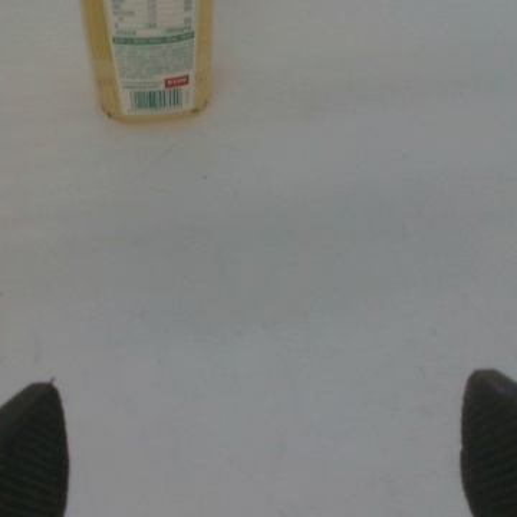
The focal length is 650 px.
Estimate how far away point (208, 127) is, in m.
0.35
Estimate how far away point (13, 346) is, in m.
0.27
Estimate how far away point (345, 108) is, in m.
0.36
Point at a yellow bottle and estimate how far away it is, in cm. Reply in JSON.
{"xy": [148, 59], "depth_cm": 29.6}
